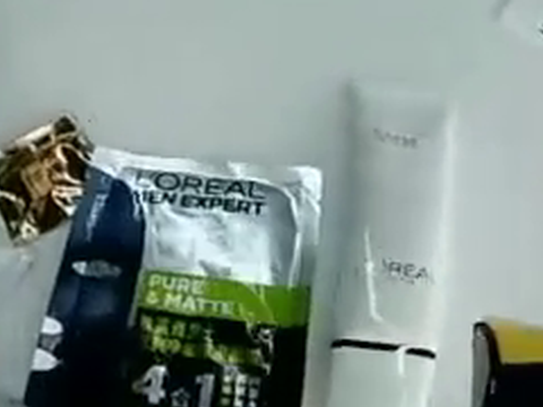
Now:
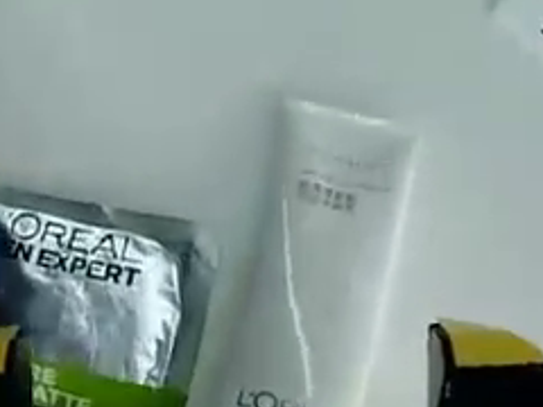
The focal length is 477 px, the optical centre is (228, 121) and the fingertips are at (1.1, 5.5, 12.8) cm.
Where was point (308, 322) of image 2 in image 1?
[398, 217]
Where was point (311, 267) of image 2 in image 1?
[392, 187]
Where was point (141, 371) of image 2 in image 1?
[272, 276]
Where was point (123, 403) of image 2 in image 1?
[260, 302]
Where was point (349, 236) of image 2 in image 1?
[417, 164]
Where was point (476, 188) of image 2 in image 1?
[503, 139]
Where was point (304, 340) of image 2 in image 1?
[397, 231]
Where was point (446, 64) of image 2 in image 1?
[469, 58]
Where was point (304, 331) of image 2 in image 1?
[396, 222]
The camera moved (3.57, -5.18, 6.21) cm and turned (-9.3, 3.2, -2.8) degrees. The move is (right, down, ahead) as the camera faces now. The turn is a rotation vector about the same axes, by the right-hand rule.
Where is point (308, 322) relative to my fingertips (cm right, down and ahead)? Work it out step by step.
In image 1: (398, 217)
Lens distortion: noticeable, but triangulation still works here
Corrected for the turn = (398, 217) rotated by (9.3, -3.2, 2.8) degrees = (363, 145)
Shift in y = 145 - 322 = -177 px
Pixels from centre = 145 - 121 = 24 px
Depth = (focal length * move down - pixels from centre * move ahead) / shift = (477 * (-5.18) - 24 * 6.21) / (-177) = (-2470.86 - 149.04) / (-177) = -2619.9 / (-177) = 14.8 cm
Right of the camera ≈ 2.7 cm
Down from the camera ≈ 6.7 cm
Offset = (right, down, depth) - fingertips = (2.7, 6.7, 14.8) - (1.1, 5.5, 12.8) = (1.6, 1.2, 2.0) cm
Would the fingertips close on that exact spot? no
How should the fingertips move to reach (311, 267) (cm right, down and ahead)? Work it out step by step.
In image 1: (392, 187)
Lens distortion: small
Corrected for the turn = (392, 187) rotated by (9.3, -3.2, 2.8) degrees = (360, 116)
Shift in y = 116 - 267 = -151 px
Pixels from centre = 116 - 121 = -5 px
Depth = (focal length * move down - pixels from centre * move ahead) / shift = (477 * (-5.18) - (-5) * 6.21) / (-151) = (-2470.86 - (-31.05)) / (-151) = -2439.81 / (-151) = 16.2 cm
Right of the camera ≈ 2.9 cm
Down from the camera ≈ 5.2 cm
Offset = (right, down, depth) - fingertips = (2.9, 5.2, 16.2) - (1.1, 5.5, 12.8) = (1.8, -0.3, 3.4) cm
Would the fingertips close on that exact spot? no
